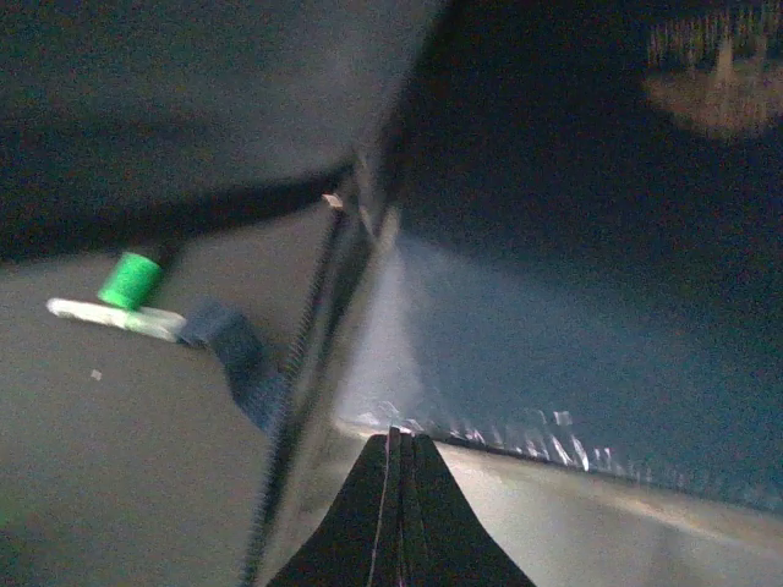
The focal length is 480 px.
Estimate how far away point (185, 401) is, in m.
0.239
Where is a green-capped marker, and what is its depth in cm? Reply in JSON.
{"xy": [131, 279], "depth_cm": 30.5}
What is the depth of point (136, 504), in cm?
22.0
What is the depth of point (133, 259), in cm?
31.3
